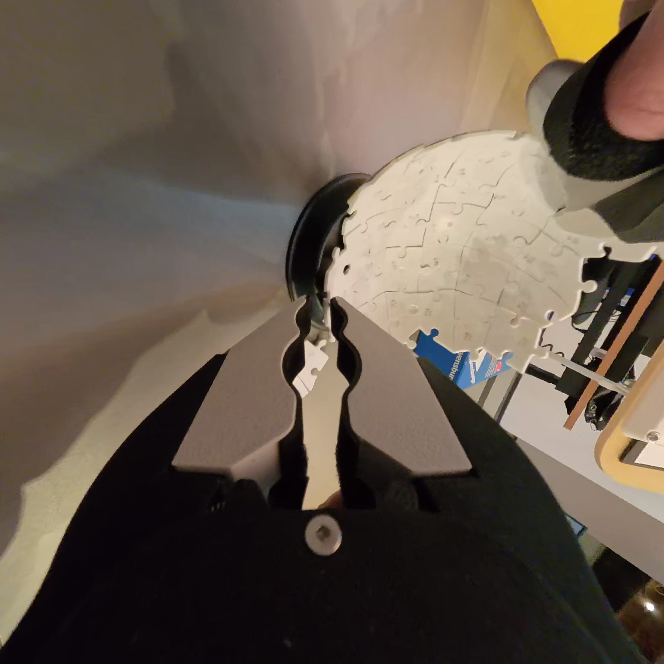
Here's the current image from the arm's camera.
Question: Assess if the spot at [522, 180] is at a larger distance from the camera than the spot at [462, 221].
Answer: no

Question: Give me the depth of the shell near [448, 250]. Give it in m. Reply in plain English.
Answer: The shell near [448, 250] sits about 0.179 metres away.

Question: Please tell me whether the spot at [653, 129] or the spot at [482, 373] is farther from the camera. Reply in plain English.
Answer: The spot at [482, 373] is further.

Question: Guess how far the spot at [638, 531] is from the lens. Give it in m. Reply in plain English.
Answer: Estimated at 4.174 metres.

Question: The shell near [448, 250] and the spot at [522, 180]: distance? Give it in m. Reply in plain English.
Answer: I'd say 0.049 metres.

Question: What is the depth value of the spot at [78, 202]? Give it in m. Reply in plain English.
Answer: I'd estimate 0.090 metres.

Question: In the actual world, the spot at [653, 129] is how far from the spot at [78, 202]? Give it in m. Reply in plain English.
Answer: My estimate is 0.146 metres.

Question: In this image, is the spot at [185, 448] over 0.2 metres away from the camera?
Answer: no

